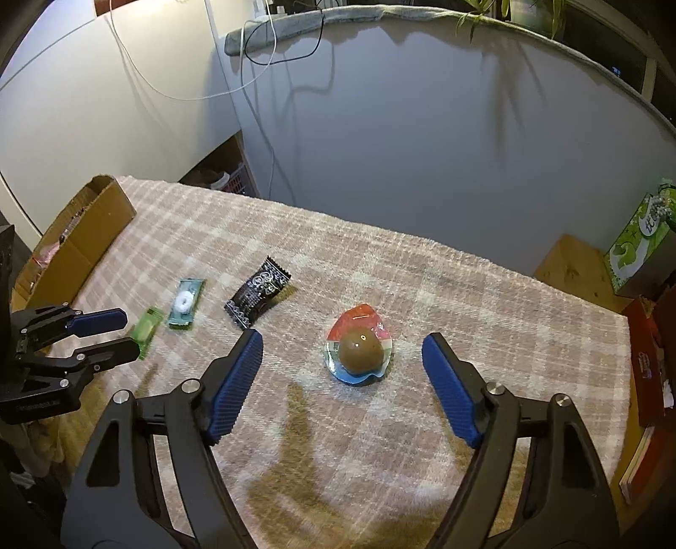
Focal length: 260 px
(1) After exchanging the two side halves of this picture, would the left half contain the light green packet near column 147, row 330?
Solution: no
(2) If someone meant to list the light green packet near column 147, row 330 and the black packet near column 257, row 298 from left to right but mistakenly went right to left, which would they name first, the light green packet near column 147, row 330 or the black packet near column 257, row 298?
Solution: the black packet
